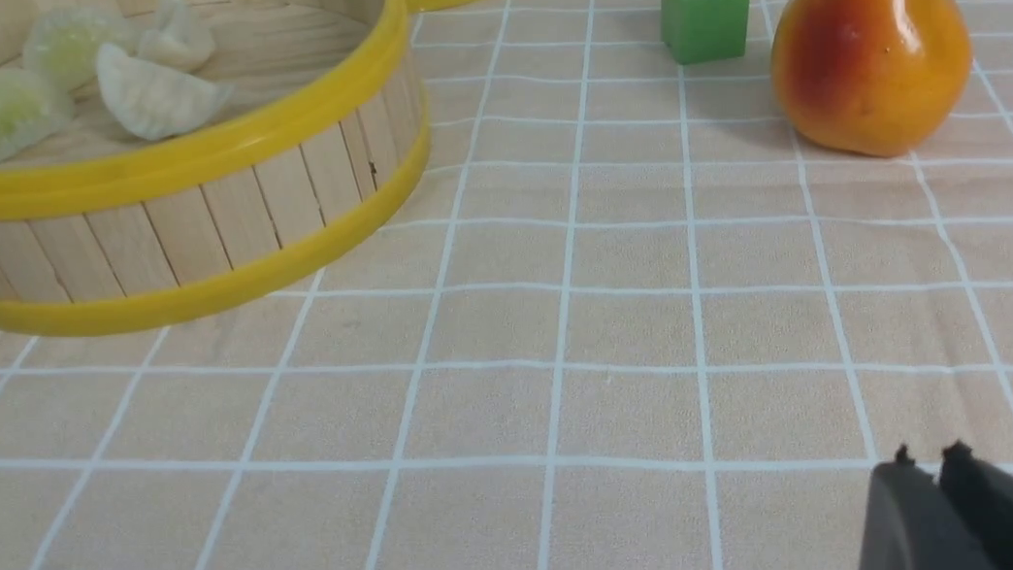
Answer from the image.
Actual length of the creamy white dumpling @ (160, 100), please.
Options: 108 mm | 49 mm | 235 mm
49 mm
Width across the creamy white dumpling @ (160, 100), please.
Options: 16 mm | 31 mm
31 mm
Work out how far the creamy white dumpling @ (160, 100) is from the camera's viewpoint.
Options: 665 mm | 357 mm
357 mm
